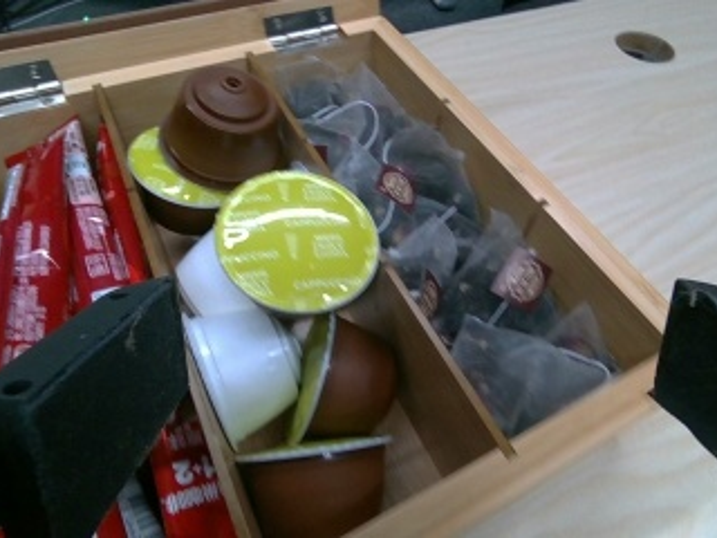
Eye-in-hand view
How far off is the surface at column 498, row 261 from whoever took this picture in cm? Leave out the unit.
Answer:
19.4
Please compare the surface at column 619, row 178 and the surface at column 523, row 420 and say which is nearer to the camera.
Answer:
surface at column 523, row 420
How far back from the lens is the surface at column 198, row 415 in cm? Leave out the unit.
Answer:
15.0
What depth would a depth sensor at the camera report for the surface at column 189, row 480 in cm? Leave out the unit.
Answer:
14.4
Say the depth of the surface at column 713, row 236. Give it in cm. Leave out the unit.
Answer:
28.1
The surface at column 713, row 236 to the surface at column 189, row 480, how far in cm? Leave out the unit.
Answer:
30.7
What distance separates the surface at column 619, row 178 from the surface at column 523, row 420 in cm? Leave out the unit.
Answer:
21.0
